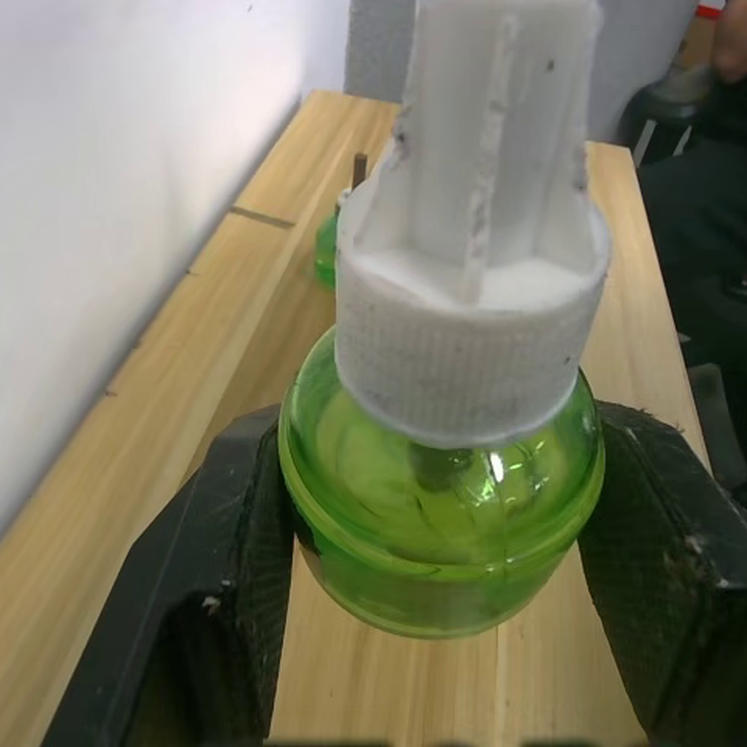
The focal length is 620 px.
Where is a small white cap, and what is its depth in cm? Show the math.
Pixel: (475, 248)
Edges: (340, 224), (603, 224)
Span in pixels = 603 − 340 = 263 px
True span ≈ 2.4 cm
Distance from the camera = focal length × true span / span in pixels = 620 × 2.4 / 263 = 5.7 cm
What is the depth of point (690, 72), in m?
0.875
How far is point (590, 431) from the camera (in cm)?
7.1
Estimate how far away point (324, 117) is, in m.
0.531
